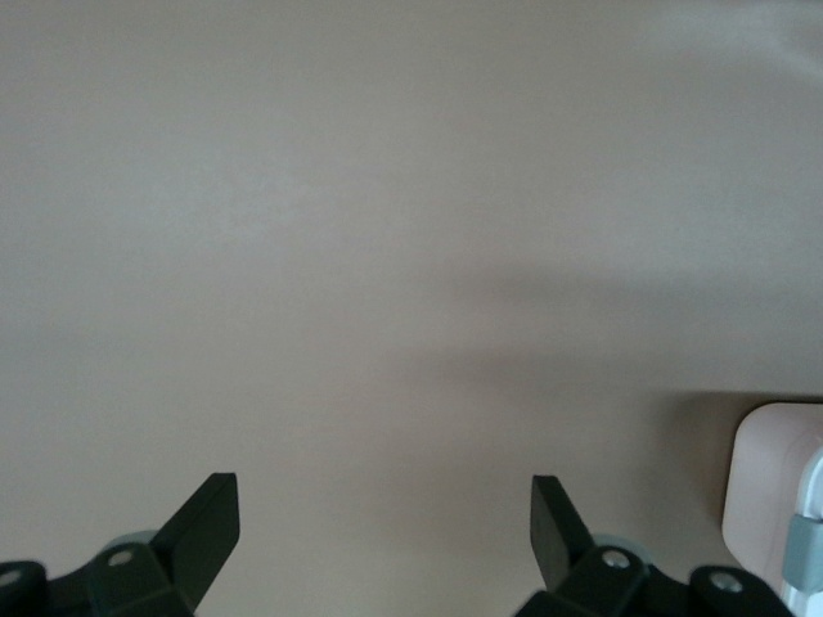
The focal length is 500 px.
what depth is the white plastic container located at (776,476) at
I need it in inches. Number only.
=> 18.8
